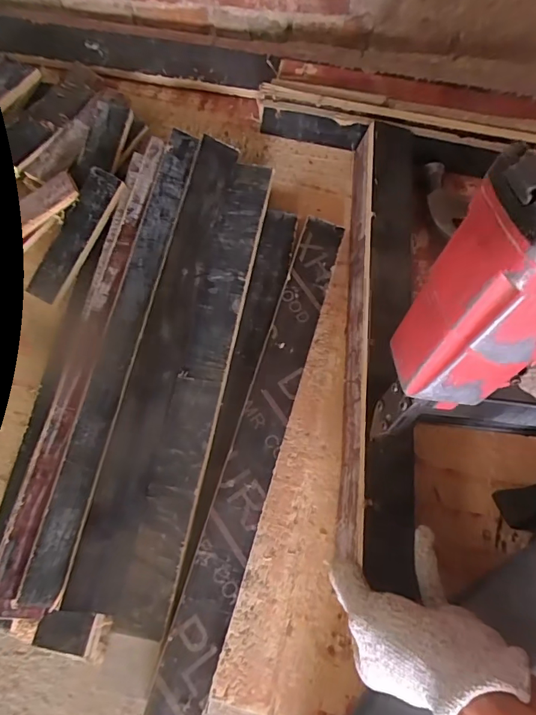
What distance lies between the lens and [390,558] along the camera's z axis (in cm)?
37.3

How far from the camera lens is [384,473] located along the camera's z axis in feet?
1.30

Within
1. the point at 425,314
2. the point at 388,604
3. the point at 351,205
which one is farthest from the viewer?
the point at 351,205

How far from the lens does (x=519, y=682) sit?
0.834ft

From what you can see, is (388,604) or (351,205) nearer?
(388,604)

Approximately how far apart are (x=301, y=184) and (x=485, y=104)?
25.3 centimetres

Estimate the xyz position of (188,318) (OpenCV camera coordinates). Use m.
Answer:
(-0.082, -0.041, 0.465)

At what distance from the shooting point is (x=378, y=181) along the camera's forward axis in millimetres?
493

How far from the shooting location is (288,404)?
452mm

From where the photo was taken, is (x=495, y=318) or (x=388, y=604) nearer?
(x=495, y=318)

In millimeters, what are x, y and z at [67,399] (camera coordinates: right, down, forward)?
(-187, 39, 419)

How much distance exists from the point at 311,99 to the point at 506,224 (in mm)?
440

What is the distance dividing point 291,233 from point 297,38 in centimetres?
35.7

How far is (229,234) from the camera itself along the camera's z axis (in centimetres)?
50.8

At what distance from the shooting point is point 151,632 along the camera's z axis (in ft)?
1.25

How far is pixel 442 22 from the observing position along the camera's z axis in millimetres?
620

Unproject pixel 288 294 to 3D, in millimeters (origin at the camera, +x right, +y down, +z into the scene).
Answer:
(22, -68, 486)

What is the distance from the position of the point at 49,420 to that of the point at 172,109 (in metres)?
0.44

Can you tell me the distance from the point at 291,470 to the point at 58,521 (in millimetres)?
215

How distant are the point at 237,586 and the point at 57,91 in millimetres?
608

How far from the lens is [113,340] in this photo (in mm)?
442

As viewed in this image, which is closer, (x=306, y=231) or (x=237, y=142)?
(x=306, y=231)

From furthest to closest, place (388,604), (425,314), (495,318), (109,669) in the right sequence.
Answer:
1. (109,669)
2. (388,604)
3. (425,314)
4. (495,318)
